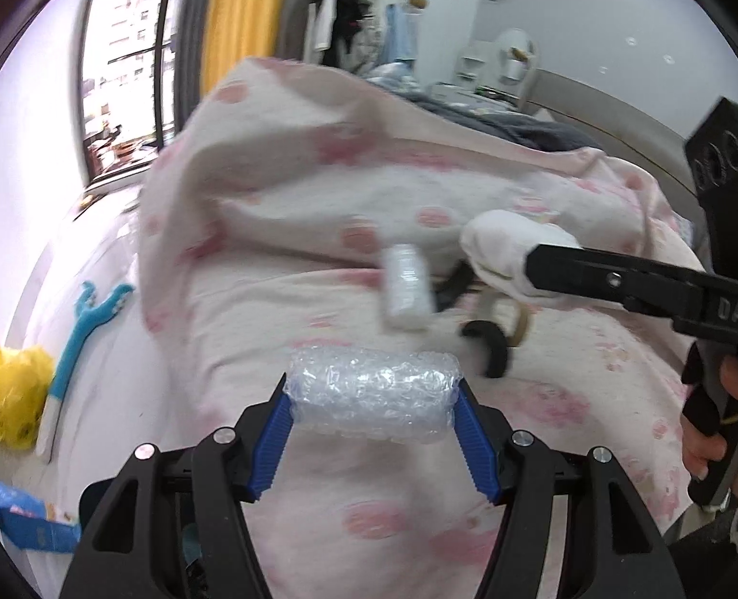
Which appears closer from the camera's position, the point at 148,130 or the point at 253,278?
the point at 253,278

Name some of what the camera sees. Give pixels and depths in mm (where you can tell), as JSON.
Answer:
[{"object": "pink bed", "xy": [375, 537], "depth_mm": 103}, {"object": "bubble wrap roll", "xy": [373, 394], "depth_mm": 94}, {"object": "black ring", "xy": [490, 346]}]

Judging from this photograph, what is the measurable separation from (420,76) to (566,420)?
2.53 m

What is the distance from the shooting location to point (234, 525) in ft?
0.13

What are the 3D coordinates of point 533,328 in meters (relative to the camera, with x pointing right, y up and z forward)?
(0.151, -0.027, 0.242)

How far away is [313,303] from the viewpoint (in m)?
0.21

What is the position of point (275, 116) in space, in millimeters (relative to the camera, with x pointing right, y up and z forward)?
(-78, 152, 202)

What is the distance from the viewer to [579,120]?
1.22 meters

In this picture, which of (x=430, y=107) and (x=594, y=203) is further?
(x=430, y=107)

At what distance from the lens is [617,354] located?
0.22 m

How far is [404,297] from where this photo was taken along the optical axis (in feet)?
0.65

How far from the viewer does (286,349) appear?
0.18 meters

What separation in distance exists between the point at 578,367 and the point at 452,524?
17.9 cm

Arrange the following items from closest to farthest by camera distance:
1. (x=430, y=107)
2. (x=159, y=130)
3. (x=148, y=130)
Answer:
(x=430, y=107), (x=159, y=130), (x=148, y=130)

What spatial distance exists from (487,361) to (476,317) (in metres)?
0.06

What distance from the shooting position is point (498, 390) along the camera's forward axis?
17.9 centimetres

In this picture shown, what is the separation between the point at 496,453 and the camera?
65 millimetres

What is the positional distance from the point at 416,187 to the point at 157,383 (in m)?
0.71
